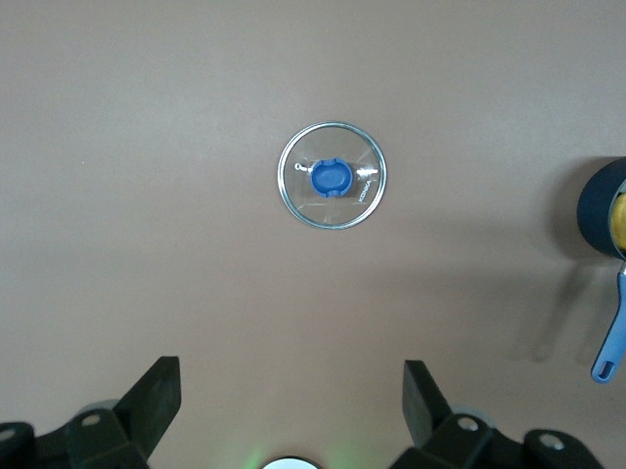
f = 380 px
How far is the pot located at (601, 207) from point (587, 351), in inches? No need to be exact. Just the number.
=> 10
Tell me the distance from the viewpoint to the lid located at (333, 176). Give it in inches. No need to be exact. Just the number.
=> 22
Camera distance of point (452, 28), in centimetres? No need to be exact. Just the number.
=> 56
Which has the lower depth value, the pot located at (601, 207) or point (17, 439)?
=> point (17, 439)
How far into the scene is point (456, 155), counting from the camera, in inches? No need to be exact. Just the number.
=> 23
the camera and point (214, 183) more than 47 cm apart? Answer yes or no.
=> Yes.
